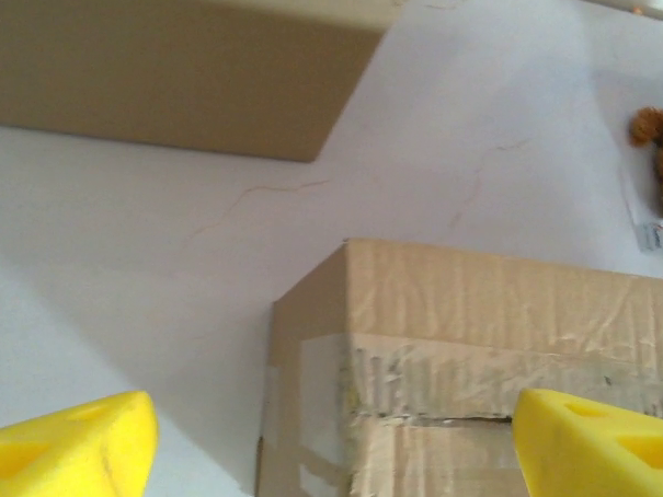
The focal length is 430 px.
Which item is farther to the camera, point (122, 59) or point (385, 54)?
point (385, 54)

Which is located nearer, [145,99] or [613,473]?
[613,473]

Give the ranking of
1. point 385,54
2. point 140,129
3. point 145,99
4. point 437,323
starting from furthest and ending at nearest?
point 385,54, point 140,129, point 145,99, point 437,323

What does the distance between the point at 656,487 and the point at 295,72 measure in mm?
246

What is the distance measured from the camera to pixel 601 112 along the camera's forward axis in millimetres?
496

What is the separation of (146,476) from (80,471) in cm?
2.7

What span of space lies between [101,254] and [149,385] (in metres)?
0.09

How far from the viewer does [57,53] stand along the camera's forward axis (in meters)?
0.23

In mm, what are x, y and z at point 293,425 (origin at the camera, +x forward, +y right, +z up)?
(211, -19, -87)

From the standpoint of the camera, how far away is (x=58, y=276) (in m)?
0.28

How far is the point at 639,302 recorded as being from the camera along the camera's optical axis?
0.21m

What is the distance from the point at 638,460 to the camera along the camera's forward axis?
0.06m

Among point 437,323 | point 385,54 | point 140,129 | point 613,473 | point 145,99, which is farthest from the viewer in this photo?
point 385,54

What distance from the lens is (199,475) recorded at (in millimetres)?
268

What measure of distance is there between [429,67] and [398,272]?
0.33 m

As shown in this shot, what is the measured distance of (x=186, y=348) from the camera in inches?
11.30

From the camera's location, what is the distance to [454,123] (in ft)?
1.38

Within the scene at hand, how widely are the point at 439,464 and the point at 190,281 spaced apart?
20.8cm

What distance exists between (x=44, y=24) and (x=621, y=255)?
51.1cm

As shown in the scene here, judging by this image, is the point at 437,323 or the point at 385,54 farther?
the point at 385,54

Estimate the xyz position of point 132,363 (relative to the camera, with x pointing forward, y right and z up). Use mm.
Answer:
(274, -128, -75)

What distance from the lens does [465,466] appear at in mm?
157

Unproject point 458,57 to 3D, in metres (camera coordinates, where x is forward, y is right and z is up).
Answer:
(0.449, 0.132, 0.199)
